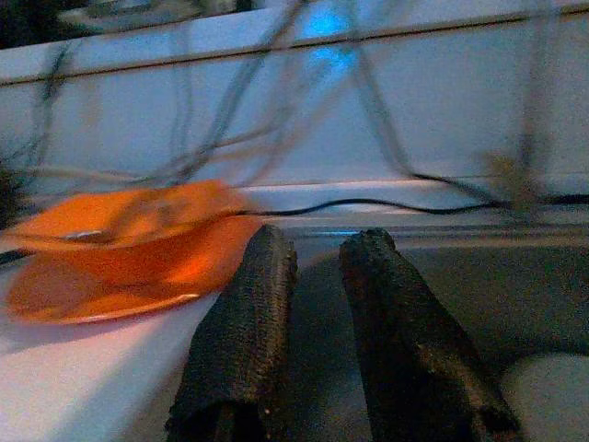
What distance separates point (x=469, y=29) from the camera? 356 millimeters
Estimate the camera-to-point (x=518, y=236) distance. 345 millimeters
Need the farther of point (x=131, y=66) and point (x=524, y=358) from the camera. point (x=131, y=66)
